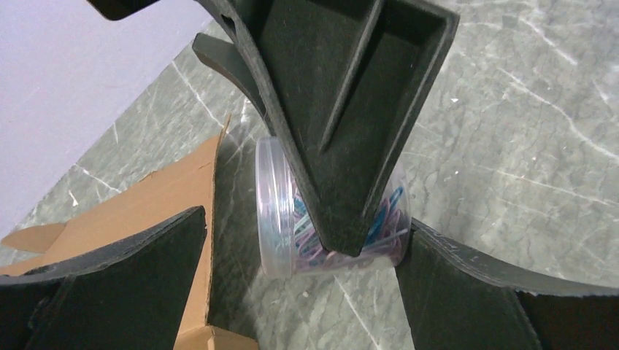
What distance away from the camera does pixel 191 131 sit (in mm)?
438

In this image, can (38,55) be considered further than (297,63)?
Yes

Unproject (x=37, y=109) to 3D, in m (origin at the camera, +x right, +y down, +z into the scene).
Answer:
(-0.408, -0.102, 0.469)

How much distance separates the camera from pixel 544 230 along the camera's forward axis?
216mm

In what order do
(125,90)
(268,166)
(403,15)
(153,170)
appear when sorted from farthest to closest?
1. (125,90)
2. (153,170)
3. (268,166)
4. (403,15)

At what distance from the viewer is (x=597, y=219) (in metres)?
0.208

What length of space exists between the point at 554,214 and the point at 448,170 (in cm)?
7.8

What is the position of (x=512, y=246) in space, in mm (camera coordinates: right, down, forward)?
(143, 49, 220)

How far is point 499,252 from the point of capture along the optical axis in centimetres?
22.0

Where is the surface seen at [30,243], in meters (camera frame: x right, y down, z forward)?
(-0.351, 0.083, 0.393)

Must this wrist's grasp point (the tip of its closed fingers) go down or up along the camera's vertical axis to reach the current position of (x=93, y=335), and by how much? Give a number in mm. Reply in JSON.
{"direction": "down", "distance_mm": 19}

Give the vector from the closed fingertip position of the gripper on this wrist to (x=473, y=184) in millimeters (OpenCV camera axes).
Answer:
(138, -12, 102)

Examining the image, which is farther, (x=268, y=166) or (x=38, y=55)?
(x=38, y=55)

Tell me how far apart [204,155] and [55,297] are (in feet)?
1.033

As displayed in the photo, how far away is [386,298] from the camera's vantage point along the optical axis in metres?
0.235

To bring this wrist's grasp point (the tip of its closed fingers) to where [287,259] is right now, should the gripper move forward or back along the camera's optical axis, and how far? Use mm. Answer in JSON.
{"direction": "back", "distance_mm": 37}

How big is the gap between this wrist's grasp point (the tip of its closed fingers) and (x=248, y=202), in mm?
194

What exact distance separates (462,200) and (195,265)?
205mm

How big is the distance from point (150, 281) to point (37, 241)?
0.425 metres

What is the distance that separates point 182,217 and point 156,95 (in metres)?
0.479

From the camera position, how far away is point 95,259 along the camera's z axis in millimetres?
84

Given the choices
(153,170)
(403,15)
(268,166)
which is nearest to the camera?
(403,15)

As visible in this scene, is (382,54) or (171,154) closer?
(382,54)

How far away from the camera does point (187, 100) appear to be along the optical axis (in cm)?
48.4

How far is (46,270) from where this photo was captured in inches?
3.01

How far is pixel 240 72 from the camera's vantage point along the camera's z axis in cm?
16.4

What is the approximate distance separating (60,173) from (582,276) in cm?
67.1
